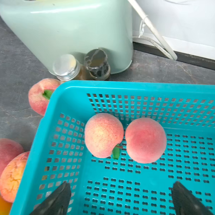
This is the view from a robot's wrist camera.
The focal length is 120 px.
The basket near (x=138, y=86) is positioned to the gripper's right.
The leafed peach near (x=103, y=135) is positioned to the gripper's left.
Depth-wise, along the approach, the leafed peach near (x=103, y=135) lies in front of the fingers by 9.1 cm.
